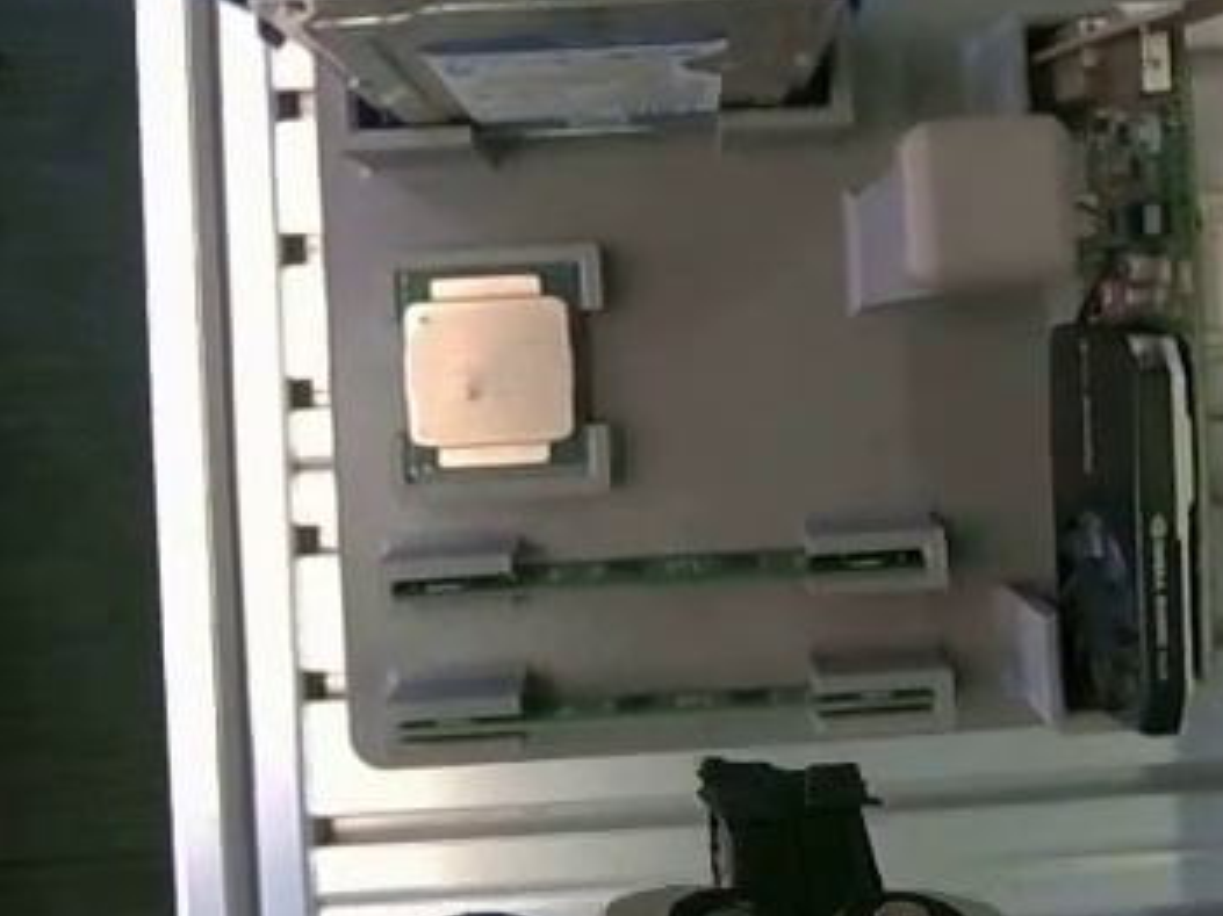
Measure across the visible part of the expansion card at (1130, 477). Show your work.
True size ≈ 15.4 cm
Edges: (1111, 44), (1142, 730)
Apparent size = √((1142 - 1111)² + (730 - 44)²) = 687 px
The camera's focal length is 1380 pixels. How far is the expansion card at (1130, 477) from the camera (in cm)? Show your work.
Distance = focal length × true size / apparent size = 1380 × 15.4 / 687 = 30.9 cm
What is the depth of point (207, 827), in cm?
37.2
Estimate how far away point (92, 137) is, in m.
1.215
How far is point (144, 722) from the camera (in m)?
1.193
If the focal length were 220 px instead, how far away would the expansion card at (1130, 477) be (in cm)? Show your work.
Distance = focal length × true size / apparent size = 220 × 15.4 / 687 = 4.9 cm
